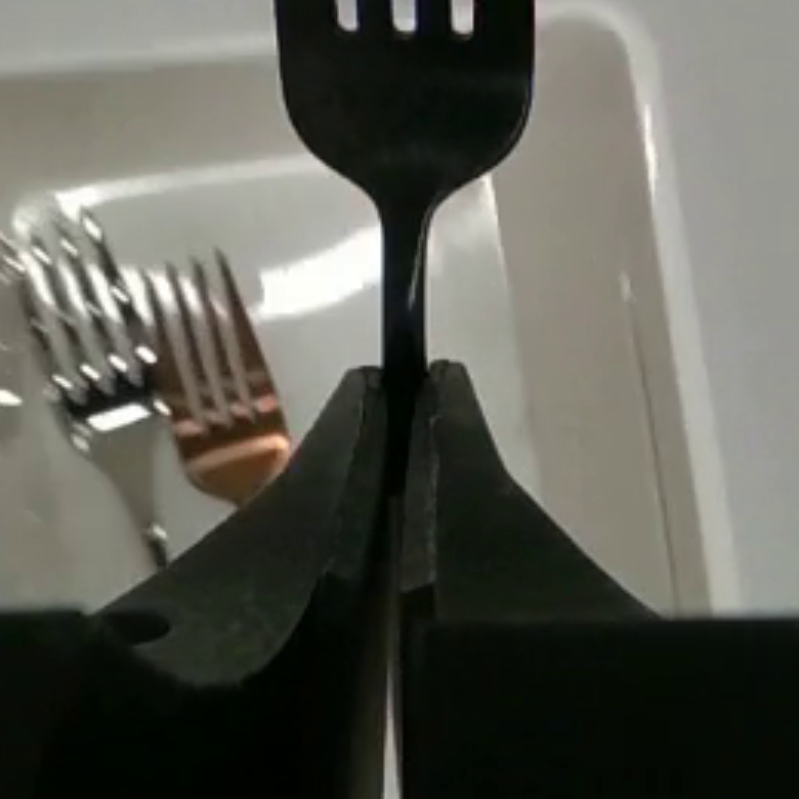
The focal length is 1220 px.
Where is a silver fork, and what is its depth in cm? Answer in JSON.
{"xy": [90, 327], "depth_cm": 28.5}
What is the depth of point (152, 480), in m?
0.29
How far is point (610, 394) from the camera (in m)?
0.27
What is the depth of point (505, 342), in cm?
31.5
